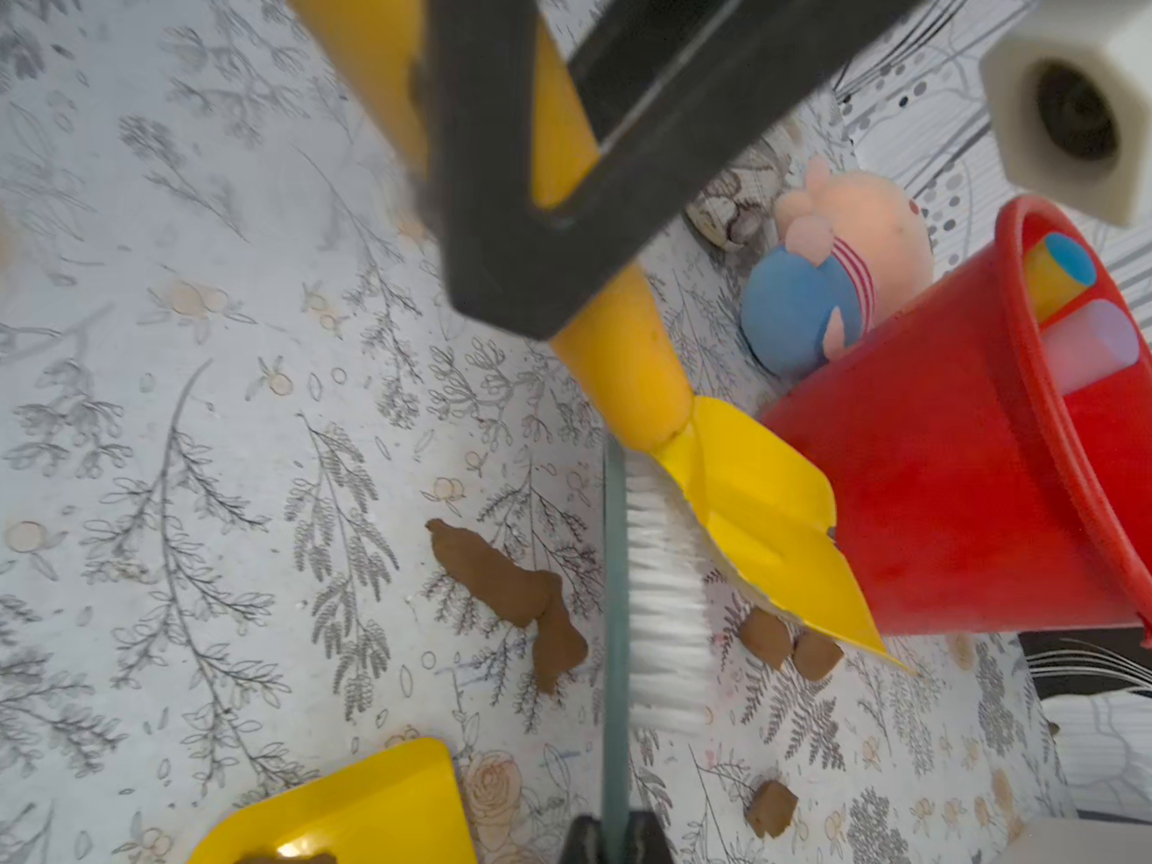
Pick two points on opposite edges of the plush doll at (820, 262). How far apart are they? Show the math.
True size ≈ 14.0 cm
Edge pixels: (741, 327), (905, 194)
Size in the image = √((905 − 741)² + (327 − 194)²) = 211 px
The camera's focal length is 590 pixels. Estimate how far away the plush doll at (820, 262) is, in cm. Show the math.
Distance from the camera = focal length × true size ÷ size in the image = 590 × 14.0 ÷ 211 = 39.1 cm
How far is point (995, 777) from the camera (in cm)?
46.2
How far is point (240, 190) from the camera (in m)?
0.246
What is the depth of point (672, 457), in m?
0.117
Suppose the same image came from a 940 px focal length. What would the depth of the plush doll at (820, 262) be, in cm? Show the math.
Distance from the camera = focal length × true size ÷ size in the image = 940 × 14.0 ÷ 211 = 62.4 cm
